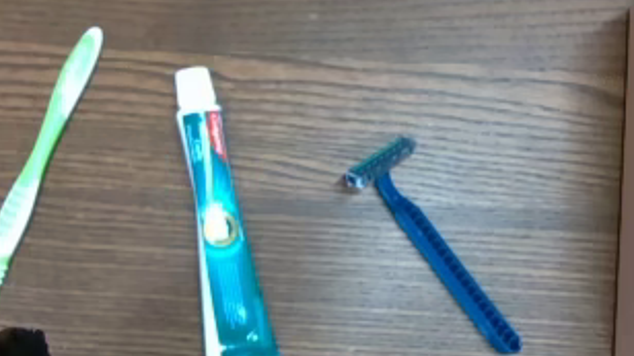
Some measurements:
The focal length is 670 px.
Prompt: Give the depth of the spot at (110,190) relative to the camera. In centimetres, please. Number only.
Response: 32.8

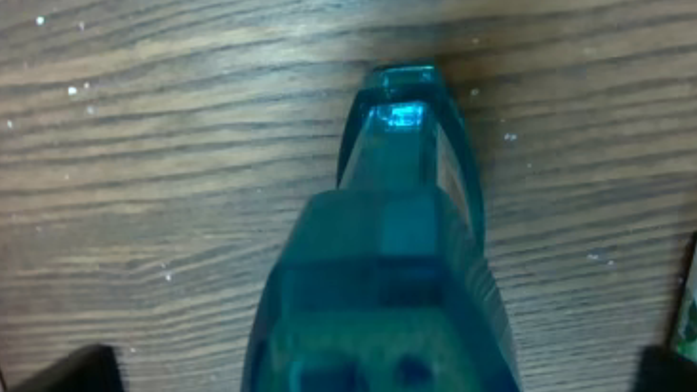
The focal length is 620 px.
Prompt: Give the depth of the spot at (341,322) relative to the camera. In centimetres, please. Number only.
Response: 7.0

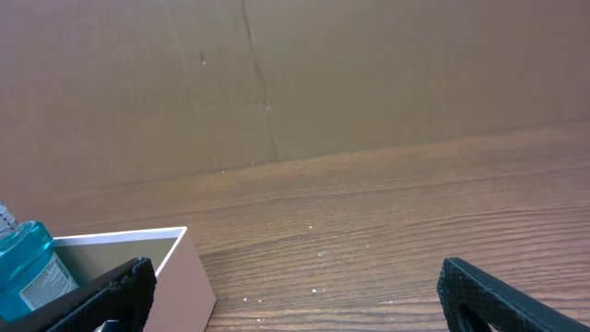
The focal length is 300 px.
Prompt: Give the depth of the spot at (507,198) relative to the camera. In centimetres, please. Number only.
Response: 39.8

